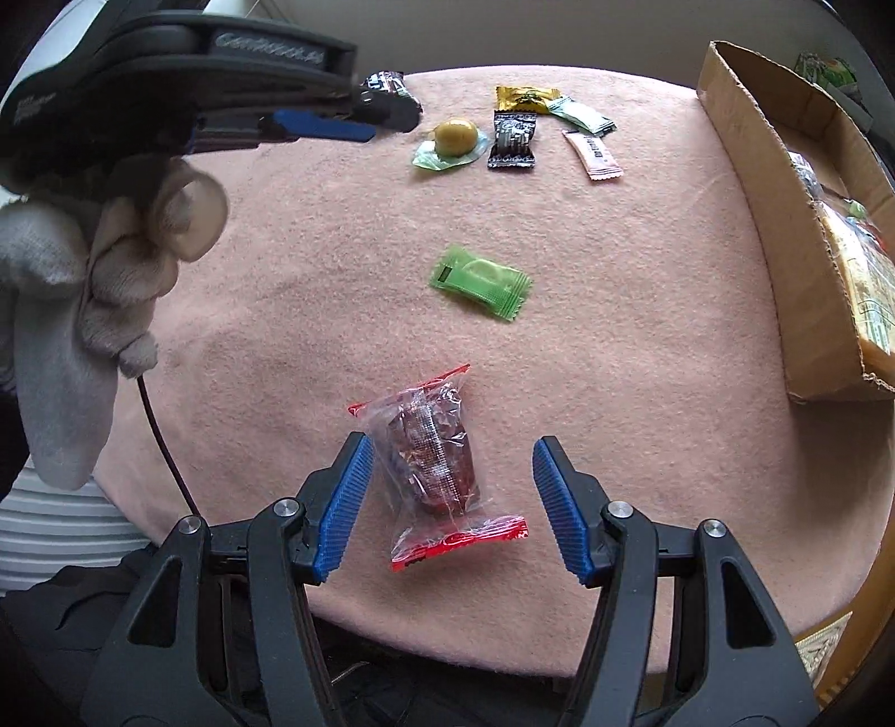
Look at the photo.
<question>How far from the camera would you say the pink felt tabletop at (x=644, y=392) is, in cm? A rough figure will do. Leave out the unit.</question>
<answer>14</answer>
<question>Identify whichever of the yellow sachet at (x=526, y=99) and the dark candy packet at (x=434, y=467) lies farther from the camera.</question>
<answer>yellow sachet</answer>
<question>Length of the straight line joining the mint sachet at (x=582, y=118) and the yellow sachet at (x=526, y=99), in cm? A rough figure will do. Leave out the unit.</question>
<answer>4</answer>
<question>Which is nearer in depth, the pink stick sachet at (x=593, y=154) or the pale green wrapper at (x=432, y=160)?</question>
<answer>pink stick sachet</answer>
